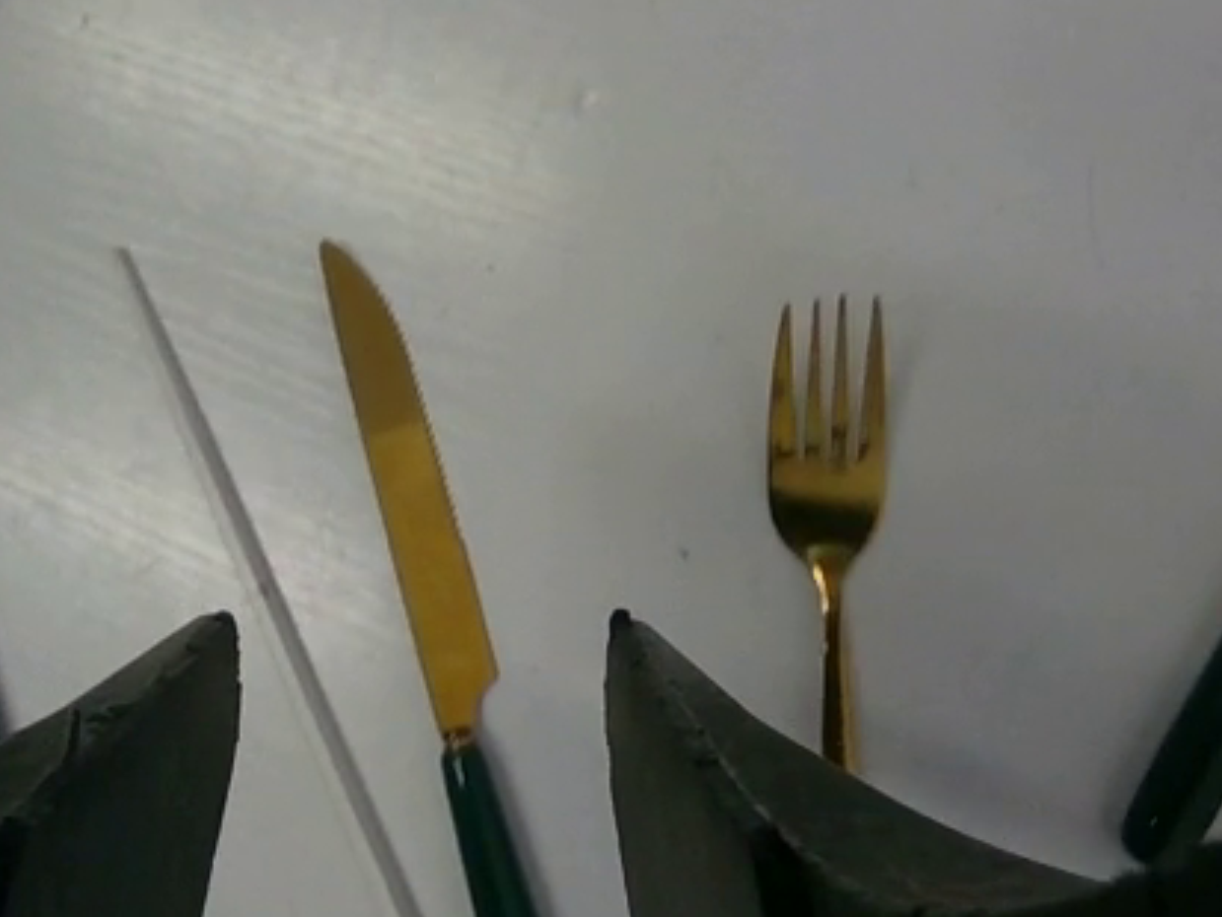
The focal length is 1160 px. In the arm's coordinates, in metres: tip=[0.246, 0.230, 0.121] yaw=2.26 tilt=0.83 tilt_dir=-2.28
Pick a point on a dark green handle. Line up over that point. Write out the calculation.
Dark green handle: at (1214, 729)
Going straight down, the gripper lands at: (534, 556)
Offset right in the image ≈ 0.138 m
Offset up in the image ≈ -0.032 m
Image right, in the arm's axes = (cos(yaw), sin(yaw)) = (cos(2.26), sin(2.26)) = (-0.636, 0.772)
Image up, in the arm's axes = (-sin(yaw), cos(yaw)) = (-0.772, -0.636)
Move = offset right × image right + offset up × image up = 0.138 × (-0.636, 0.772) + (-0.032) × (-0.772, -0.636) = (-0.063, 0.127) m
Goal = tip + move = (0.246, 0.230) + (-0.063, 0.127) = (0.183, 0.357) m
Distance to move = √((-0.063)² + 0.127²) = 0.142 m
Lined up to begin with (within 0.02 m)? 0.142 ≥ 0.02, so no
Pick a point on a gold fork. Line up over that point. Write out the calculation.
Gold fork: at (832, 477)
Going straight down, the gripper lands at: (534, 556)
Offset right in the image ≈ 0.064 m
Offset up in the image ≈ 0.018 m
Image right, in the arm's axes = (cos(yaw), sin(yaw)) = (cos(2.26), sin(2.26)) = (-0.636, 0.772)
Image up, in the arm's axes = (-sin(yaw), cos(yaw)) = (-0.772, -0.636)
Move = offset right × image right + offset up × image up = 0.064 × (-0.636, 0.772) + 0.018 × (-0.772, -0.636) = (-0.055, 0.038) m
Goal = tip + move = (0.246, 0.230) + (-0.055, 0.038) = (0.191, 0.268) m
Distance to move = √((-0.055)² + 0.038²) = 0.067 m
Lined up to begin with (within 0.02 m)? 0.067 ≥ 0.02, so no
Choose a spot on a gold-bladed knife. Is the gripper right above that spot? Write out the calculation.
Gold-bladed knife: at (406, 465)
Going straight down, the gripper lands at: (534, 556)
Offset right in the image ≈ -0.028 m
Offset up in the image ≈ 0.021 m
Image right, in the arm's axes = (cos(yaw), sin(yaw)) = (cos(2.26), sin(2.26)) = (-0.636, 0.772)
Image up, in the arm's axes = (-sin(yaw), cos(yaw)) = (-0.772, -0.636)
Move = offset right × image right + offset up × image up = -0.028 × (-0.636, 0.772) + 0.021 × (-0.772, -0.636) = (0.002, -0.035) m
Goal = tip + move = (0.246, 0.230) + (0.002, -0.035) = (0.248, 0.195) m
Distance to move = √(0.002² + (-0.035)²) = 0.035 m
Lined up (within 0.02 m)? 0.035 ≥ 0.02, so no
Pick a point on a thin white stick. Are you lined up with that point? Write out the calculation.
Thin white stick: at (312, 702)
Going straight down, the gripper lands at: (534, 556)
Offset right in the image ≈ -0.052 m
Offset up in the image ≈ -0.035 m
Image right, in the arm's axes = (cos(yaw), sin(yaw)) = (cos(2.26), sin(2.26)) = (-0.636, 0.772)
Image up, in the arm's axes = (-sin(yaw), cos(yaw)) = (-0.772, -0.636)
Move = offset right × image right + offset up × image up = -0.052 × (-0.636, 0.772) + (-0.035) × (-0.772, -0.636) = (0.060, -0.018) m
Goal = tip + move = (0.246, 0.230) + (0.060, -0.018) = (0.306, 0.212) m
Distance to move = √(0.060² + (-0.018)²) = 0.063 m
Lined up (within 0.02 m)? 0.063 ≥ 0.02, so no
